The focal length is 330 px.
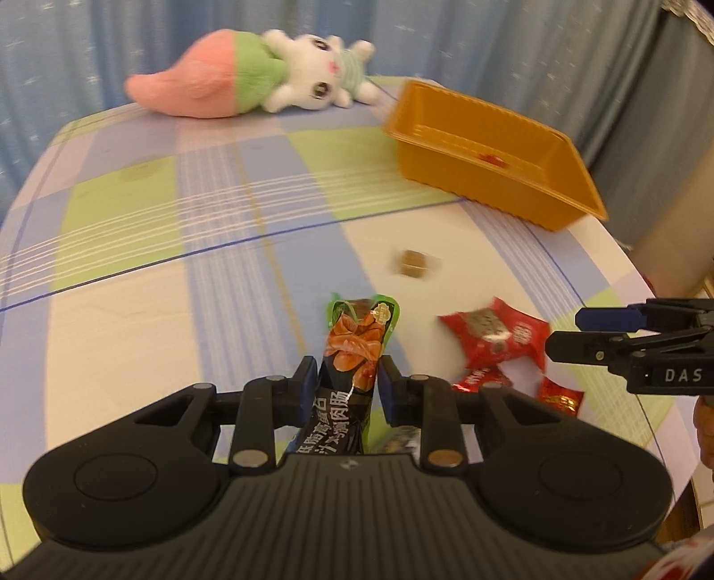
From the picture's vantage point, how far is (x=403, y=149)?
330mm

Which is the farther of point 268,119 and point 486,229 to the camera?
point 268,119

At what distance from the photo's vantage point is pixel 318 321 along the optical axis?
25.3 centimetres

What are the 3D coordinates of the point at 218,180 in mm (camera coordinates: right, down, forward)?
(-143, -114, 336)

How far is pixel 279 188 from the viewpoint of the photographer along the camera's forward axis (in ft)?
1.11

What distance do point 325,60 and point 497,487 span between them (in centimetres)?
50.4

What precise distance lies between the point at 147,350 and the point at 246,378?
82mm

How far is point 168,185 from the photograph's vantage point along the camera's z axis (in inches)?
12.74

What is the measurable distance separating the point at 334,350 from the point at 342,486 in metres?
0.10

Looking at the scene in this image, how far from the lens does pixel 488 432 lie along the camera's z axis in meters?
0.08

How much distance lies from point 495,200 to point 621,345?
260 millimetres

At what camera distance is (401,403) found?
10.2cm

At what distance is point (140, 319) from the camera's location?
23.0 centimetres

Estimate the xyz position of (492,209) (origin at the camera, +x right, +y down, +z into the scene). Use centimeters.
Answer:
(17.2, -8.8, 36.7)

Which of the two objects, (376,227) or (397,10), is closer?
(376,227)

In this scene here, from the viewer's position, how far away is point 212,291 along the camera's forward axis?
0.26m

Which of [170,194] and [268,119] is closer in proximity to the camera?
[170,194]

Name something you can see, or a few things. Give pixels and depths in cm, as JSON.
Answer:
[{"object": "long sausage stick", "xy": [357, 353], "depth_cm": 15.1}, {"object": "checked tablecloth", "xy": [188, 232], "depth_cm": 28.8}]
